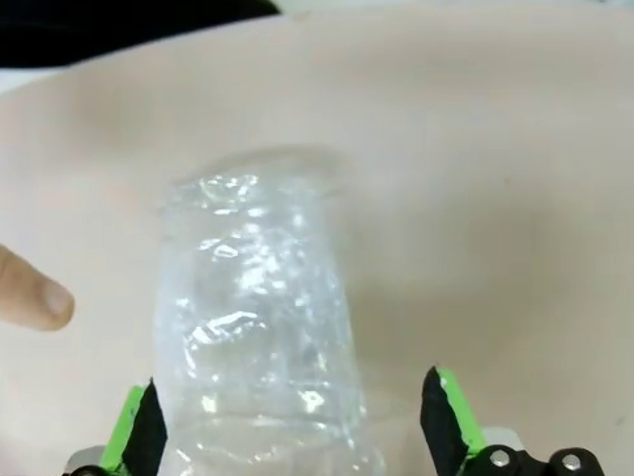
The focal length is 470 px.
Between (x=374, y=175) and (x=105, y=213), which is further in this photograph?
(x=105, y=213)

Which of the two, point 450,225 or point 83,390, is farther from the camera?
point 83,390

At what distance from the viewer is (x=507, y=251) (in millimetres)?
174

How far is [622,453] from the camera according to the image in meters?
0.175

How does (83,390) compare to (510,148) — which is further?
(83,390)

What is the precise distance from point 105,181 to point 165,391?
0.103 m

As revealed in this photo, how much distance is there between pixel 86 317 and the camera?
8.63 inches

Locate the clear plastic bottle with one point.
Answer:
(260, 358)

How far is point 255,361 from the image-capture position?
195mm

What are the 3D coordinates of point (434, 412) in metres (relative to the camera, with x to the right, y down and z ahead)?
(0.034, 0.048, 0.125)

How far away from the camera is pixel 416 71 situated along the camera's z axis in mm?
170

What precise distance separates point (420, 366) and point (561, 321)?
0.062 metres

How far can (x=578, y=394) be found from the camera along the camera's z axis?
176 millimetres

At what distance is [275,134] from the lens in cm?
18.5

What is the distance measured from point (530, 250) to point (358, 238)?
6.7cm

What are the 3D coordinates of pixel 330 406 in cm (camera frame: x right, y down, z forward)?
(0.6, 7.1, 19.4)

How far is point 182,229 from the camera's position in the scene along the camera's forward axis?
19.7cm

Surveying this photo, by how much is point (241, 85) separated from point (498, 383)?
0.161 meters
